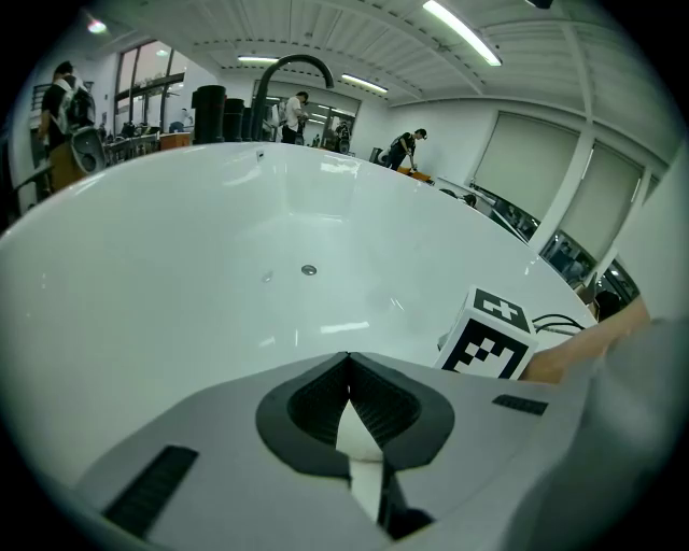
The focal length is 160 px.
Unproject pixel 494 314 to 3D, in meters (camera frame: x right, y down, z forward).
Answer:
(0.118, 0.031, 0.101)

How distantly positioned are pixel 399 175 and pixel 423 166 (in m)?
3.61

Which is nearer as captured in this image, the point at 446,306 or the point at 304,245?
the point at 446,306

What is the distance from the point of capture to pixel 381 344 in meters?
0.49

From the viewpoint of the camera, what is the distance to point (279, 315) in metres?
0.46

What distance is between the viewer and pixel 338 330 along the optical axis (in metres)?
0.50

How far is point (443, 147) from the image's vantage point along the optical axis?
8.820 ft

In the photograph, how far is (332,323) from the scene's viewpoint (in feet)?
1.68

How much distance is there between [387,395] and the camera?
0.07 m

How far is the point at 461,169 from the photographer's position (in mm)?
2447

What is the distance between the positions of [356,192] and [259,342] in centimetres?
104.7

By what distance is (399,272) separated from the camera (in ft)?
2.22

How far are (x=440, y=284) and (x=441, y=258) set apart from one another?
89 millimetres

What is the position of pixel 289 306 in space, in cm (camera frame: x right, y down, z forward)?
(-18.5, 9.9, 50.6)

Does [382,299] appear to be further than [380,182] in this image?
No

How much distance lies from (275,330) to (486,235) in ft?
2.19

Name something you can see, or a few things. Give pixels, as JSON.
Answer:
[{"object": "curved black faucet", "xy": [298, 58]}]

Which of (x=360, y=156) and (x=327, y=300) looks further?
(x=360, y=156)
